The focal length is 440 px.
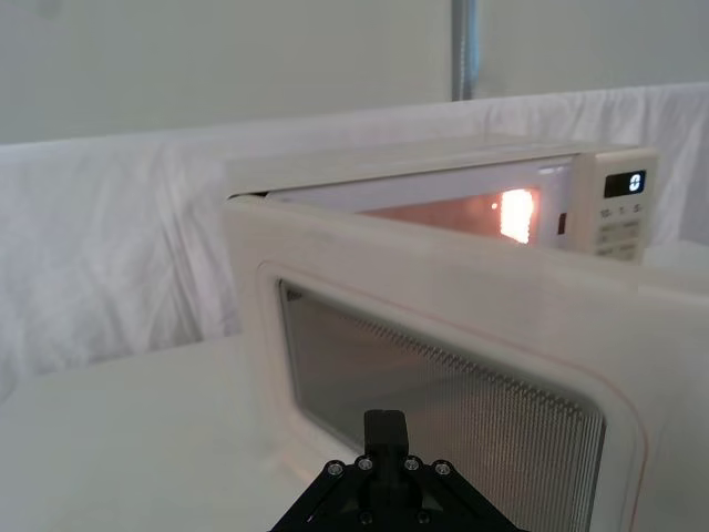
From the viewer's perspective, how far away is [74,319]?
2.230 ft

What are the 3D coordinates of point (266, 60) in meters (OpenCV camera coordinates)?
(-0.141, -0.313, 0.667)

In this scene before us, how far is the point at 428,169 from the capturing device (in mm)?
376

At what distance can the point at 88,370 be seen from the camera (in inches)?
22.99

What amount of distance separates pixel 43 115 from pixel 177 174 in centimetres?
18.5

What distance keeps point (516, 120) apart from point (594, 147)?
0.375 m

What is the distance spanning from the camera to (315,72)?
69.6 centimetres

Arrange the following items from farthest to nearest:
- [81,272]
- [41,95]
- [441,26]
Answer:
[441,26], [81,272], [41,95]

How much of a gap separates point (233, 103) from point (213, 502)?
1.776 ft

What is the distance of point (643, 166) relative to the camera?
1.444 feet

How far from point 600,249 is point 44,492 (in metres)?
0.599

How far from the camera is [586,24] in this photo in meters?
0.835

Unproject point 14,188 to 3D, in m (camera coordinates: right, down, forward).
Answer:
(-0.476, -0.106, 0.602)

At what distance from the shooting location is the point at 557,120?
801mm

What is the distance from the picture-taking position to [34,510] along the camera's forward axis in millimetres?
391

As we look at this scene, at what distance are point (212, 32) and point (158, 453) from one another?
0.562 meters

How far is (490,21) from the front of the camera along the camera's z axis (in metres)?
0.765

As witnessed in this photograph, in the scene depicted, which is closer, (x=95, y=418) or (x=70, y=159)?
(x=95, y=418)

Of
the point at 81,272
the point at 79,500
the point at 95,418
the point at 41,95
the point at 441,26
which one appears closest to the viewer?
the point at 79,500

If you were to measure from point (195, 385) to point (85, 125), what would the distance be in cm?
39.7

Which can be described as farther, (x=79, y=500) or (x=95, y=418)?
(x=95, y=418)

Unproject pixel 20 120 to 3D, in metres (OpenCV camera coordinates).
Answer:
(-0.457, -0.196, 0.588)

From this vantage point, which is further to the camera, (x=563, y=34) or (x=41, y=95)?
(x=563, y=34)
